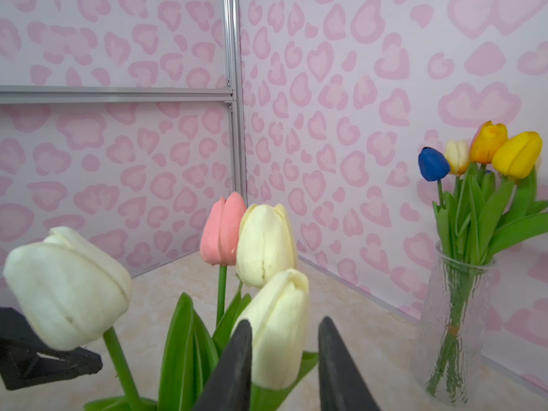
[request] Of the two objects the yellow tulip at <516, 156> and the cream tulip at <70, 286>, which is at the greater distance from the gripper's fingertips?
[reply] yellow tulip
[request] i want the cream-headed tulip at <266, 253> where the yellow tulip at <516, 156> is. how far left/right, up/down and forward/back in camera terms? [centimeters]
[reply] right: 23.9 / up: 5.9 / forward: 12.4
